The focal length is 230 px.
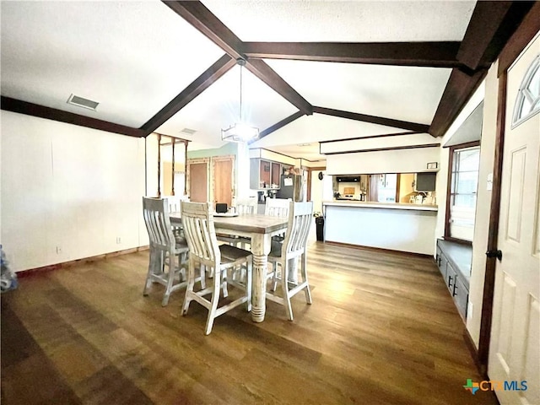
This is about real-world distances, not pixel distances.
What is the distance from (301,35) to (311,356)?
2.71 metres

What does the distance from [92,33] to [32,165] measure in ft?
7.03

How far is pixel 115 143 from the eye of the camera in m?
4.04

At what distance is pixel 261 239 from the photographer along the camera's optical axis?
2.08 metres

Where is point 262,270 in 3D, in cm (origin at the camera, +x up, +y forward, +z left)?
(-62, 211, 7)

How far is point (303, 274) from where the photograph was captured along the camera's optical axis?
244 cm

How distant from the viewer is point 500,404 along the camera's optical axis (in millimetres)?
1286

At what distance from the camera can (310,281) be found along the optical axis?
305 centimetres

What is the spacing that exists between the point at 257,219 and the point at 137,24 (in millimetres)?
2204

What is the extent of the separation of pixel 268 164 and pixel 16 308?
5.17 metres

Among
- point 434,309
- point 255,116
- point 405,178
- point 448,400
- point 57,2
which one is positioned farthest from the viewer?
point 405,178

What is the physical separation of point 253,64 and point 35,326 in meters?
3.42

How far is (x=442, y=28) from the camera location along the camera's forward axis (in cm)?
167

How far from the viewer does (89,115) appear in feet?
11.8

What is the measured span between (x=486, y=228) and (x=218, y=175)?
5.61 m

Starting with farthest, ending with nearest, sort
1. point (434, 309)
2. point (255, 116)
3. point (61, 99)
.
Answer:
point (255, 116)
point (61, 99)
point (434, 309)

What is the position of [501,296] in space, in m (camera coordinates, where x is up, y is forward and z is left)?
(-0.55, 1.35, -1.35)

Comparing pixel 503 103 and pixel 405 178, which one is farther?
pixel 405 178

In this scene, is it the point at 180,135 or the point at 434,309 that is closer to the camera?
the point at 434,309

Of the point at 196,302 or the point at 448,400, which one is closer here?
the point at 448,400

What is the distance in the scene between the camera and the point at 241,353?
1700 millimetres

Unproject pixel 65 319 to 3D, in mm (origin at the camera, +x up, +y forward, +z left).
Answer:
(-1065, 2102, 1865)

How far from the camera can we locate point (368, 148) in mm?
4535
